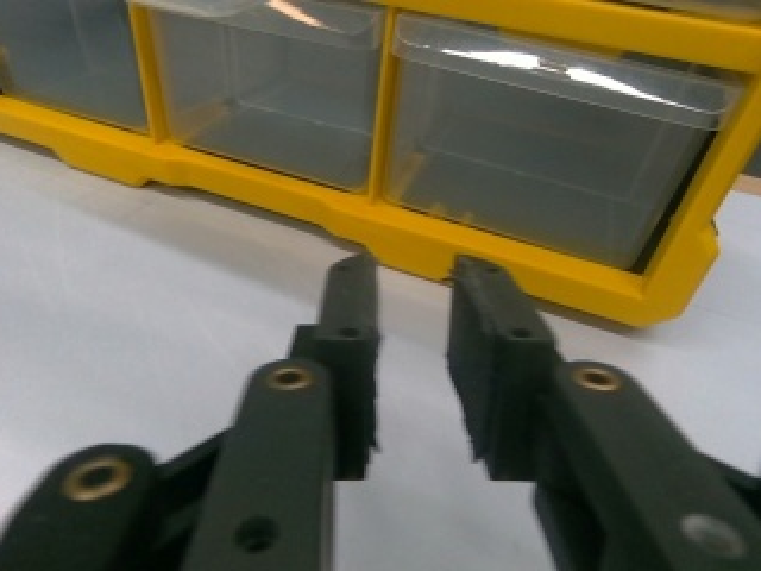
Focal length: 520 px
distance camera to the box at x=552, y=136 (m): 0.19
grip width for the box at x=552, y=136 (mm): 76
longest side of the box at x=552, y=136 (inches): 4
